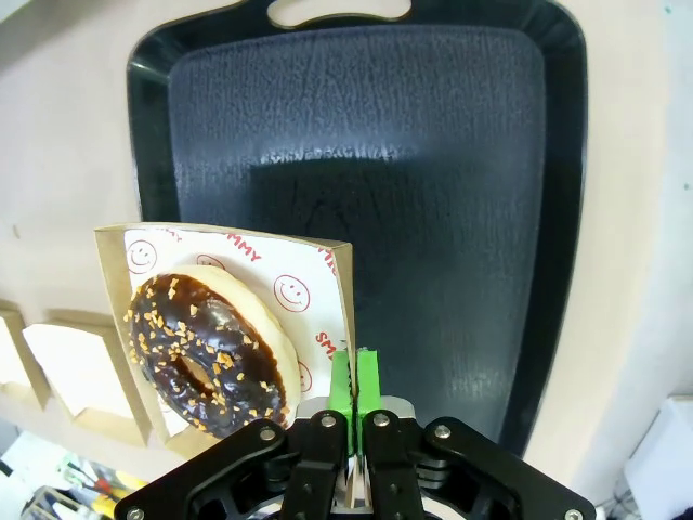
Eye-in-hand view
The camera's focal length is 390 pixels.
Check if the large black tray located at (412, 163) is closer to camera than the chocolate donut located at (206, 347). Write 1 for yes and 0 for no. 0
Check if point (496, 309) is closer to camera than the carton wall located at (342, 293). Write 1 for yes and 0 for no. 0
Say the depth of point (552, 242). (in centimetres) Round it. Roughly 23 centimetres from the viewpoint.
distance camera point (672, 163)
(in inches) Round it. Close to 36 inches.
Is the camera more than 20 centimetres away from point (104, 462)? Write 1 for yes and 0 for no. 1
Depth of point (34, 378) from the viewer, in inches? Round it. Around 15 inches.
